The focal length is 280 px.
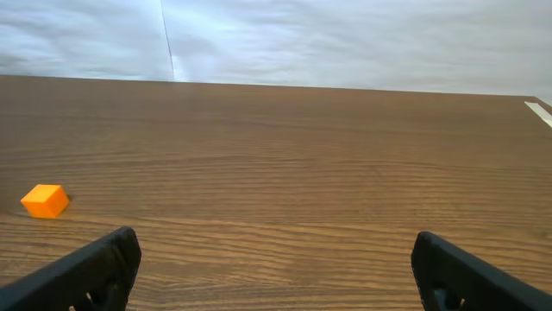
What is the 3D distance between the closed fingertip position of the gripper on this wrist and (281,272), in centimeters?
18.9

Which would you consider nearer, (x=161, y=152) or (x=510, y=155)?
(x=161, y=152)

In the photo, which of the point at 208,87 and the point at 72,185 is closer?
the point at 72,185

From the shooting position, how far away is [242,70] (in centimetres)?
61.0

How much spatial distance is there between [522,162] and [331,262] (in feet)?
1.213

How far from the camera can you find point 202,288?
25.4 cm

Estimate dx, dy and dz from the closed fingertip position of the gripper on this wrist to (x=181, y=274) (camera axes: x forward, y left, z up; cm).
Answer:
(16.5, 8.8, -7.8)

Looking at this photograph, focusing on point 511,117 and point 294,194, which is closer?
point 294,194

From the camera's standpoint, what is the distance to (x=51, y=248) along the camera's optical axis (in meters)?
0.280

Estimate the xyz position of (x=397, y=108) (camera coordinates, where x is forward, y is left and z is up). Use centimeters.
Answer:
(56.4, -24.5, 10.0)

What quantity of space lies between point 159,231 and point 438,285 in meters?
0.282

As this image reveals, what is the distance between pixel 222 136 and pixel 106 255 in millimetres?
387

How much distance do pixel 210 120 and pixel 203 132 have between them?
4.2 cm

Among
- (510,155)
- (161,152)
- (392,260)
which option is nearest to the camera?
(392,260)

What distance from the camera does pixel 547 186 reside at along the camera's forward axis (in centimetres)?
39.0

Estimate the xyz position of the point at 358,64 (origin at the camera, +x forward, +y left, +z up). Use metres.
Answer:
(0.596, -0.177, 0.199)

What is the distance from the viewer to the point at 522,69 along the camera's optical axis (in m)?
0.597

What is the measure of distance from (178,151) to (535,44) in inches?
28.30

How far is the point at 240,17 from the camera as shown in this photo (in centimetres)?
54.5

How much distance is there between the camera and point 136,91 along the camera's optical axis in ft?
1.901

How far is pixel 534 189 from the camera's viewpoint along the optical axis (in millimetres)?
383

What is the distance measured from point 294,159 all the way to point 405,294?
222 millimetres

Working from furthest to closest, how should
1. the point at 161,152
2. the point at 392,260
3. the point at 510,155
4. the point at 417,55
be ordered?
1. the point at 417,55
2. the point at 510,155
3. the point at 161,152
4. the point at 392,260

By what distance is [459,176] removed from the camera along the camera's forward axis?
15.69 inches

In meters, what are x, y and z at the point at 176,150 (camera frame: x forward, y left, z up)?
(0.423, 0.147, 0.012)

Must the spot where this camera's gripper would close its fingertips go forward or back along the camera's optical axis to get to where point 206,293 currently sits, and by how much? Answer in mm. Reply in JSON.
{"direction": "forward", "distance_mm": 152}

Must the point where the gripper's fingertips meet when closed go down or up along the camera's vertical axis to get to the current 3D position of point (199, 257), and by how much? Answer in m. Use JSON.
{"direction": "down", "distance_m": 0.068}
